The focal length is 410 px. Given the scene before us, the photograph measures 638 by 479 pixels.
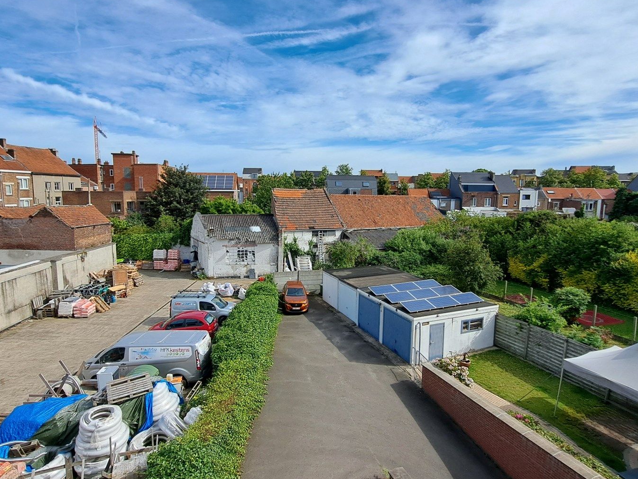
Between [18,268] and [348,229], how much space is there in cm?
2035

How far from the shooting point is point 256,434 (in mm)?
10153

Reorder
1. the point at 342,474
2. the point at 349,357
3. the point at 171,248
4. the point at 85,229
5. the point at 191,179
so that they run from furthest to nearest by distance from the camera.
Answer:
the point at 191,179, the point at 171,248, the point at 85,229, the point at 349,357, the point at 342,474

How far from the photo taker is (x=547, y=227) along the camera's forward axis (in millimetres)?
24833

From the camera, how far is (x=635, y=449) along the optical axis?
33.4ft

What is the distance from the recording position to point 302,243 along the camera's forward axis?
2903 cm

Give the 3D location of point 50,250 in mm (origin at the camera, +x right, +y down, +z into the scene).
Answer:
(-16974, 725, 25829)

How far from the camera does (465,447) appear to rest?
10.0 m

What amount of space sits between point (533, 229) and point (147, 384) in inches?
960

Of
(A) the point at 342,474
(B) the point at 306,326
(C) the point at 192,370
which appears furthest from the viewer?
(B) the point at 306,326

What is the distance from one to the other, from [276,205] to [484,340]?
17.9 metres

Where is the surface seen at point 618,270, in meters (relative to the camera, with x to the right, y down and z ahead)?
(14.67, 1.54, 20.45)

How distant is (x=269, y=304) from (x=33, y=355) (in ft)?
29.4

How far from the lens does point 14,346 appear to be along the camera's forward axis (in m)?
16.3

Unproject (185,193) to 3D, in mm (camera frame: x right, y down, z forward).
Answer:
(-12818, -4390, 39364)

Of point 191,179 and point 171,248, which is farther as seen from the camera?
point 191,179

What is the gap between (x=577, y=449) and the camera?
10033 millimetres

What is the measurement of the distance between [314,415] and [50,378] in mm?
9034

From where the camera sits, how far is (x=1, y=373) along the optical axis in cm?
1386

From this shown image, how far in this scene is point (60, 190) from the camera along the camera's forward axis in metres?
51.1

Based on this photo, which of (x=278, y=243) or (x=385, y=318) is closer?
(x=385, y=318)

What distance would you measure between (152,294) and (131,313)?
406 centimetres

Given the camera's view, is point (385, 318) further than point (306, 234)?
No
